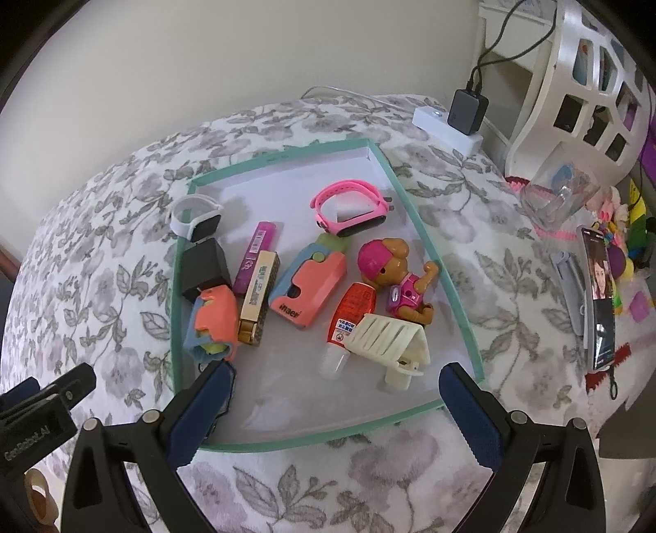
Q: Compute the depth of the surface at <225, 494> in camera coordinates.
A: 14.4 cm
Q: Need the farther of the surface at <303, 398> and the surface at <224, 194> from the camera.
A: the surface at <224, 194>
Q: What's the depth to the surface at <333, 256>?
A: 20.7 cm
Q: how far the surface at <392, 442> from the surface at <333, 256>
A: 15.7 cm
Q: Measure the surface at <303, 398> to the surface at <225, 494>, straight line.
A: 11.6 cm
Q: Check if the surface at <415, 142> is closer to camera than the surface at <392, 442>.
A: no
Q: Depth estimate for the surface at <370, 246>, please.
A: 19.3 cm
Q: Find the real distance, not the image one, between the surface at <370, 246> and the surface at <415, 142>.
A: 24.0 cm
